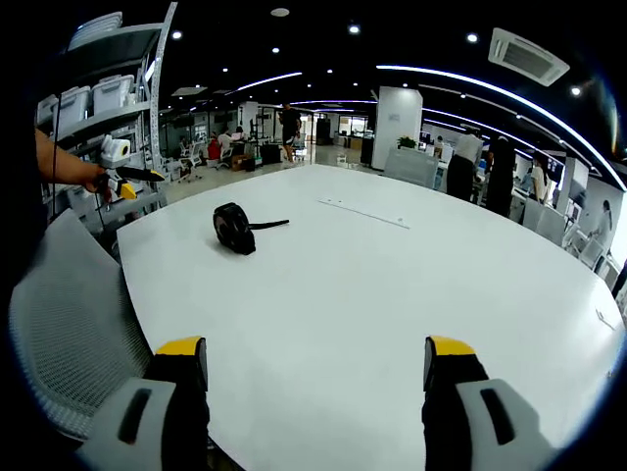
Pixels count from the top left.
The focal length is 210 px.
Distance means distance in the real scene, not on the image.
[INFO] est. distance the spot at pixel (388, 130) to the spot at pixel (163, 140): 6.37 m
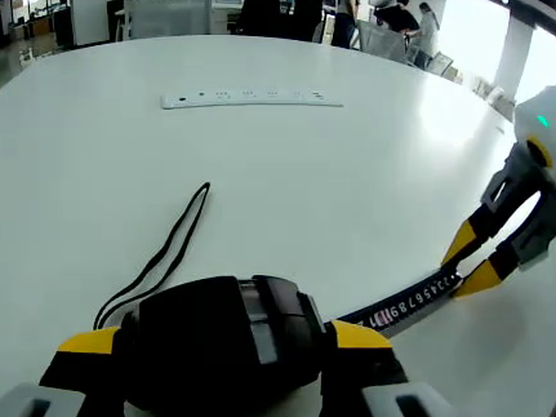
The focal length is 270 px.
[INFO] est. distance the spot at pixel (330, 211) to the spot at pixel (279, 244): 0.07 m
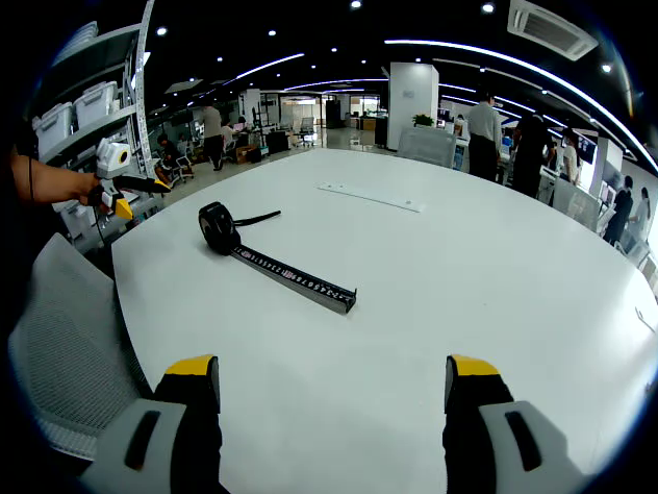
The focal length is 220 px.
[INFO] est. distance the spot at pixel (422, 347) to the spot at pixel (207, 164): 6.00 m
